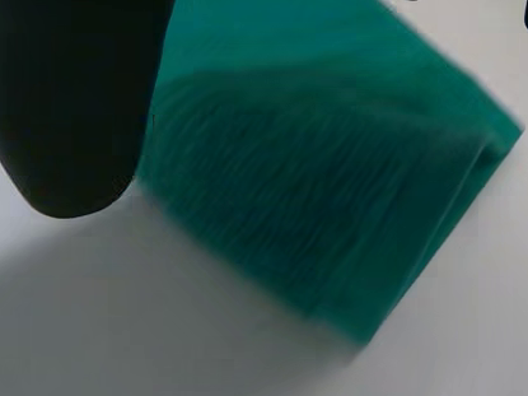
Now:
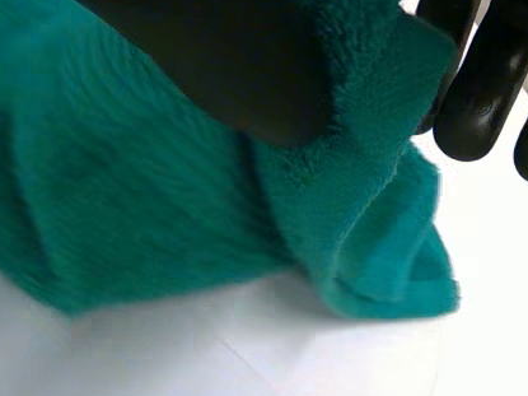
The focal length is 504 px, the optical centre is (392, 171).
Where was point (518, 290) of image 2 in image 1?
out of view
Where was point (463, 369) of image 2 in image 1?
out of view
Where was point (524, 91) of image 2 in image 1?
out of view
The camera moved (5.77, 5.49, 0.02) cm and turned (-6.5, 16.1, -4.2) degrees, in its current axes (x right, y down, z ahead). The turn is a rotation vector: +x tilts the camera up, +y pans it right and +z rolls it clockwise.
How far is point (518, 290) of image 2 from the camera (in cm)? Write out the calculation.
Match in image 1: out of view, so can't triangulate
Depth ≈ 35.3 cm
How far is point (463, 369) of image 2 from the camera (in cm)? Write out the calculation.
Match in image 1: out of view, so can't triangulate
Depth ≈ 26.6 cm
